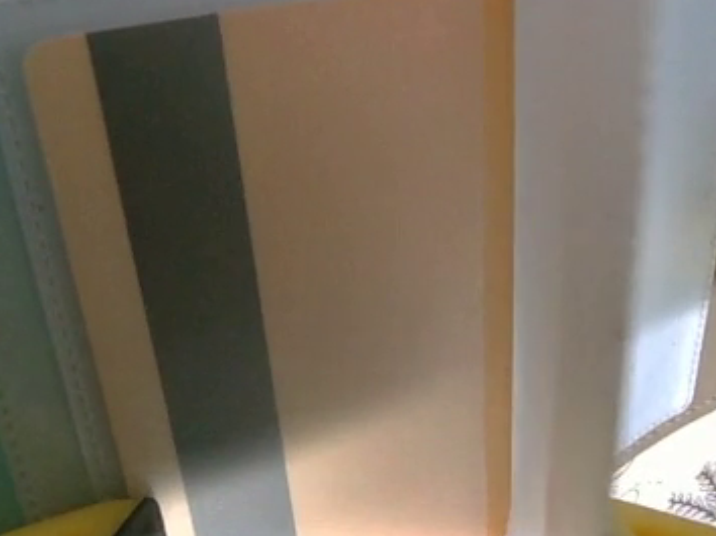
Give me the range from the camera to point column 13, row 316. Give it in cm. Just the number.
7.9
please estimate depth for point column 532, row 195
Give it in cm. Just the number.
11.1
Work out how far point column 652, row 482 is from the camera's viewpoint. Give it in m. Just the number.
0.170
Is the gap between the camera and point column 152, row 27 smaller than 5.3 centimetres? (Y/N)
N
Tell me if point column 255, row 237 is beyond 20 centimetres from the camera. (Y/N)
N
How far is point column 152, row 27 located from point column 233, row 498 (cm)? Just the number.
5.9
